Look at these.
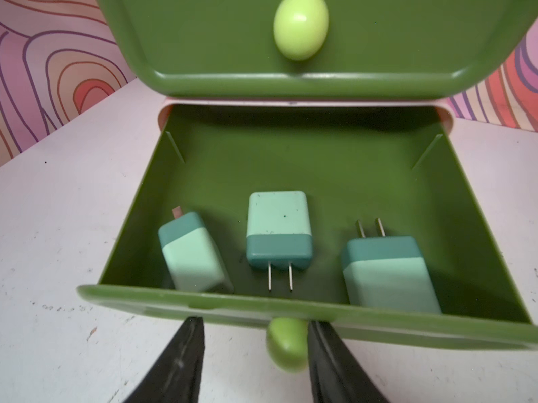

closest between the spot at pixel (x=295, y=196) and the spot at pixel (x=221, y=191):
the spot at pixel (x=295, y=196)
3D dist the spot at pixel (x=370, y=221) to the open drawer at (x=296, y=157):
0.066 meters
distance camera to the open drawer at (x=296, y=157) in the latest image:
0.172 meters
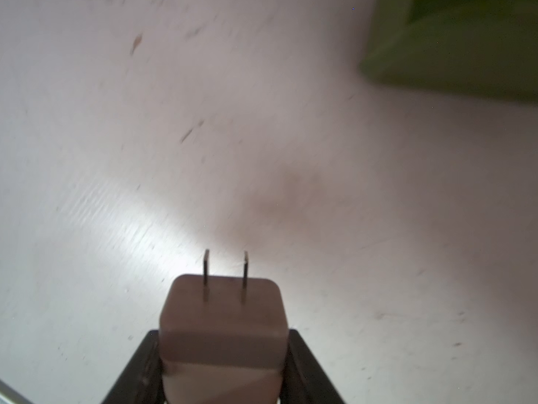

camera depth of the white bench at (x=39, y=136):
0.131 meters
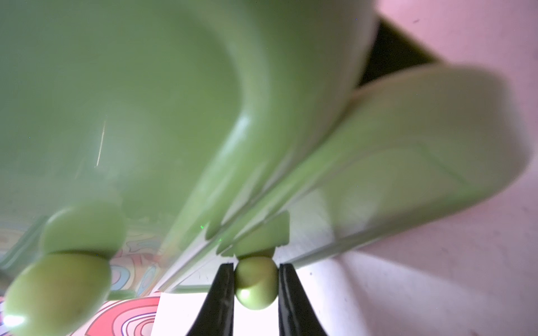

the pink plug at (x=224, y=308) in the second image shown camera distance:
0.072 meters
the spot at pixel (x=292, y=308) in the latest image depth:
0.064 meters
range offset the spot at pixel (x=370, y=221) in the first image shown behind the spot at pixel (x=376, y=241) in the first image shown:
0.024 meters
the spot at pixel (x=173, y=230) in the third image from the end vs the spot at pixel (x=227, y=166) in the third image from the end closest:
the spot at pixel (x=173, y=230) in the third image from the end
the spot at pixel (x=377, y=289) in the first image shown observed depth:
0.115 meters
